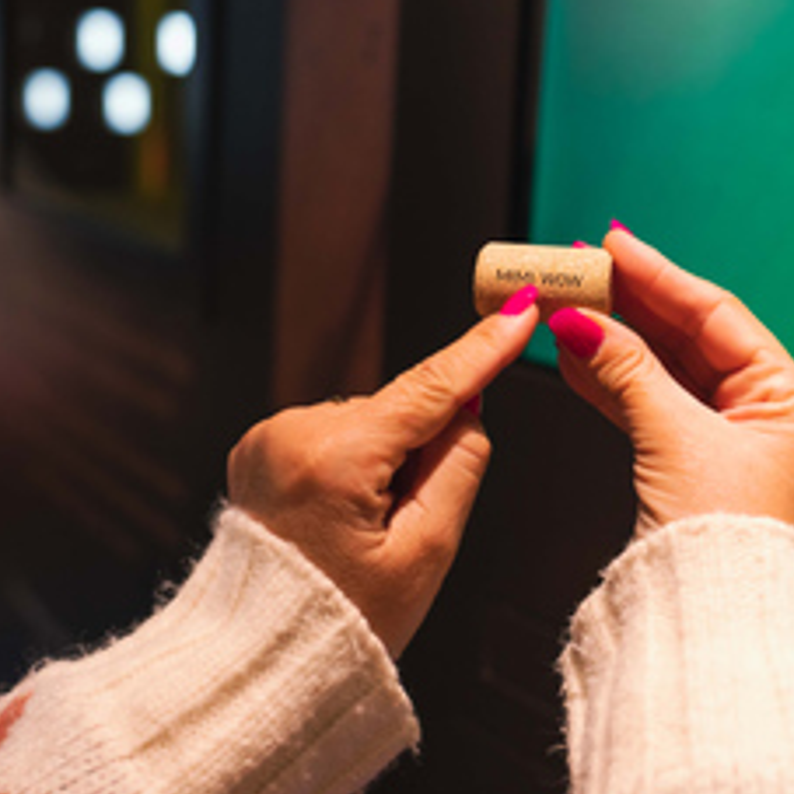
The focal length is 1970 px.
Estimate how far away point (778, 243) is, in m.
0.705
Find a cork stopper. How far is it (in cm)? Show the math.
Pixel: (547, 274)
Opposite edges: (477, 274), (606, 278)
Size in the image = √((606 − 477)² + (278 − 274)²) = 129 px
Real size ≈ 4.3 cm
Depth = focal length × real size ÷ size in the image = 1970 × 4.3 ÷ 129 = 65.7 cm
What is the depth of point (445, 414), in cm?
62.5
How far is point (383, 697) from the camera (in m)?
0.619
